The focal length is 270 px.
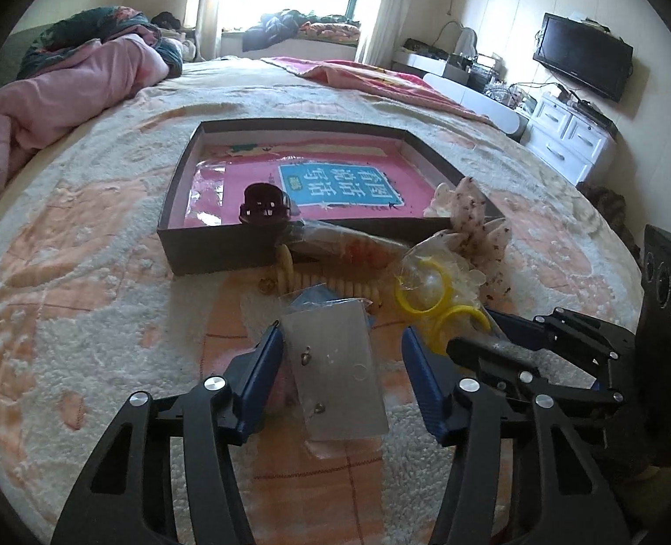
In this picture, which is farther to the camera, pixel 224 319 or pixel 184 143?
pixel 184 143

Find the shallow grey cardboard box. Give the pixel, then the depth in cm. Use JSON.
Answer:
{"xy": [209, 250], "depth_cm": 15.9}

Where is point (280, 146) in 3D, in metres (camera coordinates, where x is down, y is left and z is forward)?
(-0.164, 0.073, 0.320)

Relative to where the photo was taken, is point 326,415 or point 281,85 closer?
point 326,415

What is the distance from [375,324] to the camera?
16.5cm

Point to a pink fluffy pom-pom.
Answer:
[278, 393]

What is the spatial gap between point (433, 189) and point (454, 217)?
0.478ft

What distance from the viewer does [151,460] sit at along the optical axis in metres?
0.046

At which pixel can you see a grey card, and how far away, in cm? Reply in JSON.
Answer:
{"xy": [336, 374], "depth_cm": 11.1}

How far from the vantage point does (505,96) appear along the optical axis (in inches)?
57.77

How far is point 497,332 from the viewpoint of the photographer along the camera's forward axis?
0.467ft

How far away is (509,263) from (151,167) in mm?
430

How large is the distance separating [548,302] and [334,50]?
2.960 m

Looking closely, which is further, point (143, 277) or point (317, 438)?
point (143, 277)

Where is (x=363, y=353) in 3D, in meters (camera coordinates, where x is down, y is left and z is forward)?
(0.034, -0.012, 0.111)

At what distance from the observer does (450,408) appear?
0.224 feet

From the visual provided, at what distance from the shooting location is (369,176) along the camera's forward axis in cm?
29.8

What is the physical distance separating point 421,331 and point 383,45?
306.0 centimetres

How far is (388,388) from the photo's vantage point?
0.136 meters

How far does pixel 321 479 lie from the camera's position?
0.100m
